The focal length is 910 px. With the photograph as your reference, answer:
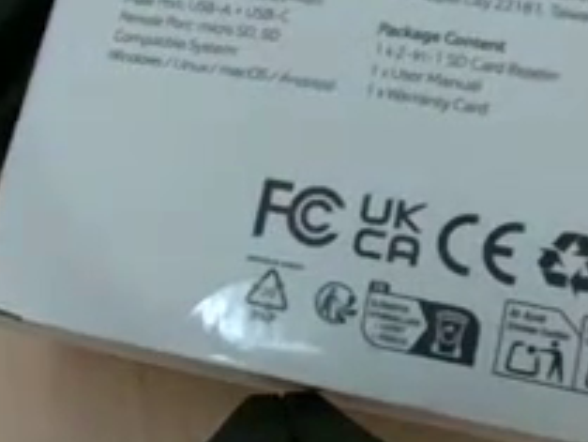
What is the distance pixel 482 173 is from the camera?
104mm

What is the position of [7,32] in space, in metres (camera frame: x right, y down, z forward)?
(-0.042, -0.028, 0.132)

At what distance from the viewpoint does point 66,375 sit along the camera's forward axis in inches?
5.18

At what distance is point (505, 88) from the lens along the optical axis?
10.6 cm

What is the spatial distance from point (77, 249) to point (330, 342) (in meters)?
0.031

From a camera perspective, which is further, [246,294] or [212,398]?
[212,398]

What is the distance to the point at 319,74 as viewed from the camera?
10.8cm

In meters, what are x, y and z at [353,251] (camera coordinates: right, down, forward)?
(0.006, 0.004, 0.102)

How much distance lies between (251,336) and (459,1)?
0.046 metres

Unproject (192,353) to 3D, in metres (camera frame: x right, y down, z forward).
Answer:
(-0.012, 0.015, 0.101)

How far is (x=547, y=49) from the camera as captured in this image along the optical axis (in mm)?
107

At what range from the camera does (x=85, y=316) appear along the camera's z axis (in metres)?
0.103

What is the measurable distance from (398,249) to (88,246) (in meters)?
0.035

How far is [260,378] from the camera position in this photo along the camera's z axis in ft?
0.343

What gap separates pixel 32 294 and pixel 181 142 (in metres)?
0.025

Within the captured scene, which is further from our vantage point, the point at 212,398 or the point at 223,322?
the point at 212,398

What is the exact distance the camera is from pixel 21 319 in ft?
0.344

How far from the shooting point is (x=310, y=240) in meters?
0.103

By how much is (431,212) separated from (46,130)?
0.153 feet

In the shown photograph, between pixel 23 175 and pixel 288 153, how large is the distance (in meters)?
0.032
